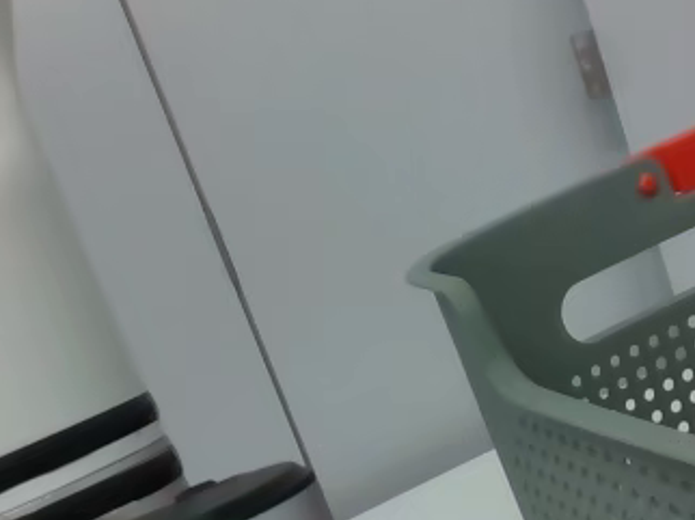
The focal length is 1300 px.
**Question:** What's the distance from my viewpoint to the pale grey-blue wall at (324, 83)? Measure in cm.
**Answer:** 78.9cm or so.

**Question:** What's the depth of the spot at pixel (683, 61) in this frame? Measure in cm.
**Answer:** Somewhere near 77.4cm.

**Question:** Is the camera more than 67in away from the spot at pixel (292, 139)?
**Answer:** nope

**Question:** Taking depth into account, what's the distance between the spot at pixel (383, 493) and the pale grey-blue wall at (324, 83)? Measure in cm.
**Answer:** Just about 26.1cm.

